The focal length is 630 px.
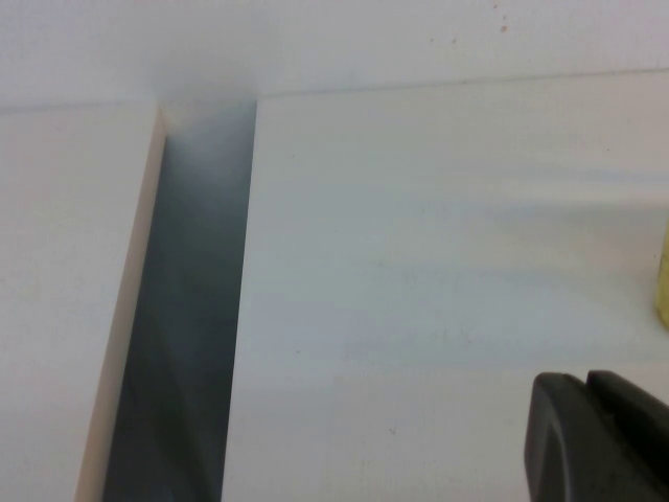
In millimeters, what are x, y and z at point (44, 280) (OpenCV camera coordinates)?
(-181, 14, 403)

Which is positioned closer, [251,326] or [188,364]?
[251,326]

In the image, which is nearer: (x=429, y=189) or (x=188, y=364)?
(x=429, y=189)

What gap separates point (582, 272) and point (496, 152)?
0.146 meters

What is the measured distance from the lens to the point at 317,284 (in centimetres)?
38.7

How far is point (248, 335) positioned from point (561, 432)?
28.0 cm

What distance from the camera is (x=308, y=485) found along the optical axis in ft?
0.928

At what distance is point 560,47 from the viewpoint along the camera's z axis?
564 mm

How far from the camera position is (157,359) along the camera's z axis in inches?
30.25

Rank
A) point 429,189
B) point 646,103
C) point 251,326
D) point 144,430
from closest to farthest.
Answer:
point 251,326, point 429,189, point 646,103, point 144,430

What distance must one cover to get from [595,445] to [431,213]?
359 millimetres

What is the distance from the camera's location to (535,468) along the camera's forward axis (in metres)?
0.108

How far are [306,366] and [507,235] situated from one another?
0.166m

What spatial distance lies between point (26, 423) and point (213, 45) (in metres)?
0.359

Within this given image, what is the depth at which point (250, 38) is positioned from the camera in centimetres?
54.9

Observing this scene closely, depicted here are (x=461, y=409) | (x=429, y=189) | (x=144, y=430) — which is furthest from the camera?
(x=144, y=430)

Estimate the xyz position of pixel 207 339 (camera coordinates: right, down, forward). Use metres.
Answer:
(-0.148, 0.096, 0.758)

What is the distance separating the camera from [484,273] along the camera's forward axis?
38.7cm

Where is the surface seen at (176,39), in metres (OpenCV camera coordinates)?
(-0.133, -0.190, 0.549)

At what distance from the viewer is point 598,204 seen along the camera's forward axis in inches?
17.08

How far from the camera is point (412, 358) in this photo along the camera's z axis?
33.7 centimetres

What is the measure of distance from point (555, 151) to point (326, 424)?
0.302 meters

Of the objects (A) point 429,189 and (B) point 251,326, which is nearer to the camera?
(B) point 251,326
